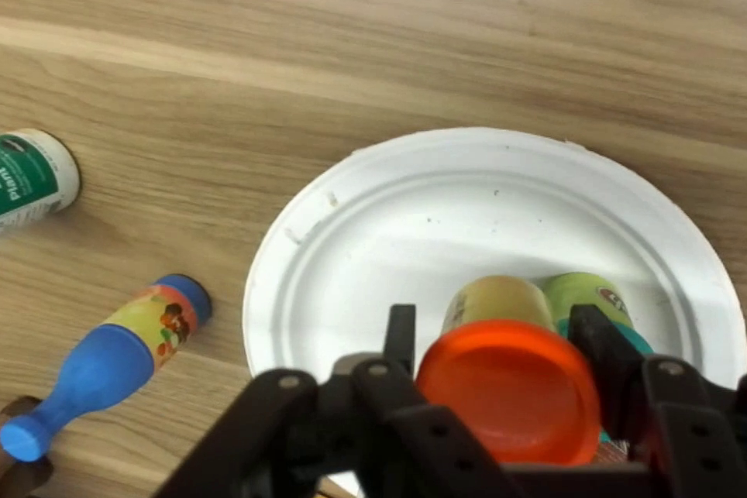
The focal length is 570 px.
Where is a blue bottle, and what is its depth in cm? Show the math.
Pixel: (128, 347)
Edges: (16, 458), (193, 281)
Span in the image = √((193 − 16)² + (458 − 281)²) = 250 px
Real span ≈ 10.7 cm
Depth = focal length × real span ÷ span in the image = 570 × 10.7 ÷ 250 = 24.4 cm
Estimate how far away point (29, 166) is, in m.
0.254
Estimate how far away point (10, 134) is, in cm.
26.2
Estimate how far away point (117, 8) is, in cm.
23.9
